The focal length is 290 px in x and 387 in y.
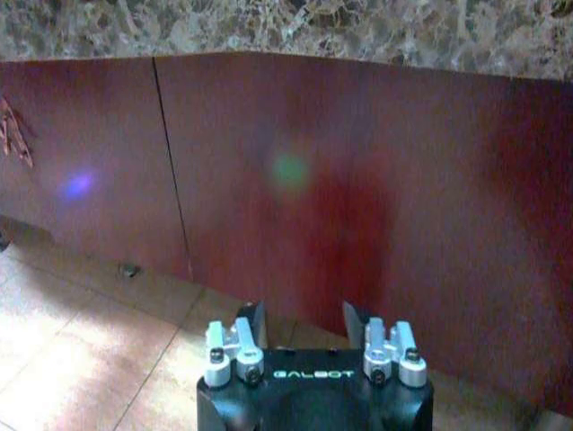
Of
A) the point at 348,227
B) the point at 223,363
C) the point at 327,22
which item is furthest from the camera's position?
the point at 348,227

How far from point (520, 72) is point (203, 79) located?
0.387m

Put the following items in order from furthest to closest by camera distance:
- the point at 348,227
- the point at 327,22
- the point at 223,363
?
the point at 348,227 > the point at 327,22 > the point at 223,363

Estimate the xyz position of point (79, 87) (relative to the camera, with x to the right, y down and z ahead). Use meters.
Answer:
(-0.374, -0.173, 0.529)

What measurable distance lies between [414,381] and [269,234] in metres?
0.407

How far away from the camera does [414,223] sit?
0.412m

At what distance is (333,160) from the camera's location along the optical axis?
1.370 feet

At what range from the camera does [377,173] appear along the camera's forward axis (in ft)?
1.320

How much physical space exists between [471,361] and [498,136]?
11.44 inches

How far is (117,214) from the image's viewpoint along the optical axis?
636mm

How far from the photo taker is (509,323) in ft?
1.383

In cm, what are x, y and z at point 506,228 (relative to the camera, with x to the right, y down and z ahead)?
(28.3, 1.3, 37.0)

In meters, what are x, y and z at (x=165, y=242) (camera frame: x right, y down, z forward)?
(-0.257, 0.043, 0.619)

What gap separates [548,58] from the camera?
0.869 feet

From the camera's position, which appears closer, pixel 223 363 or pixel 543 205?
pixel 223 363

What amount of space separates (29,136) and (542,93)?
0.885 metres

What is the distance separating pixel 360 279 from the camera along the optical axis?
482mm

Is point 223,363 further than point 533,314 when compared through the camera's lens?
No

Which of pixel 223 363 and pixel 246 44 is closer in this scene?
pixel 223 363

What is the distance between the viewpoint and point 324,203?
1.479 ft

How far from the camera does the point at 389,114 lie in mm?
366

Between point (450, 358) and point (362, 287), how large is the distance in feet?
0.573

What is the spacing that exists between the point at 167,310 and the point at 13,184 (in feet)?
1.461
